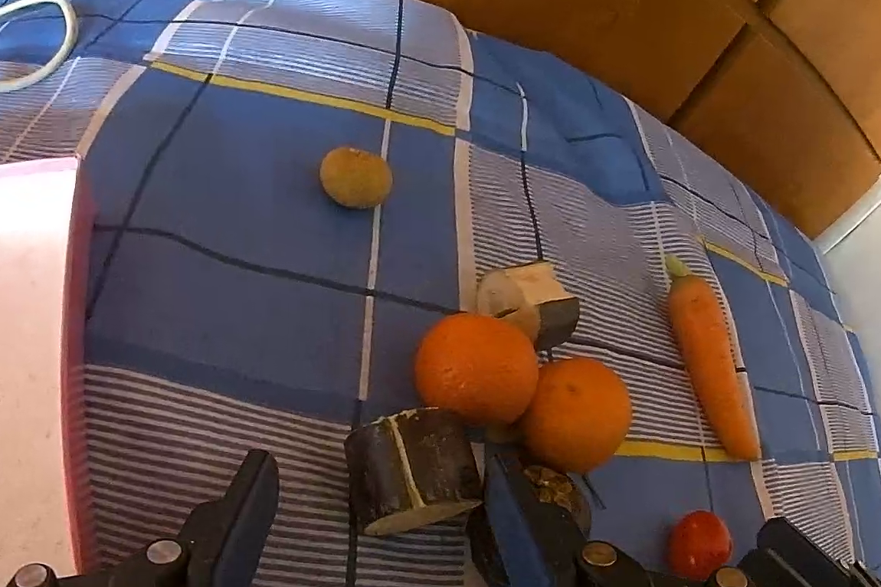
In standard image pixel coordinates, would the check x(the round brown rough fruit at <355, 177>) > x(the tomato at <699, 540>) pass? no
With y pointing up, when moving the mouse from the tomato at <699, 540> to the round brown rough fruit at <355, 177>, is the vertical offset positive or negative? positive
To crop the tomato at <699, 540> out of the photo while keeping the round brown rough fruit at <355, 177>, which edge should you trim from: top or bottom? bottom
If the image were rotated 90 degrees clockwise, would the tomato at <699, 540> be above or below the round brown rough fruit at <355, 177>? below
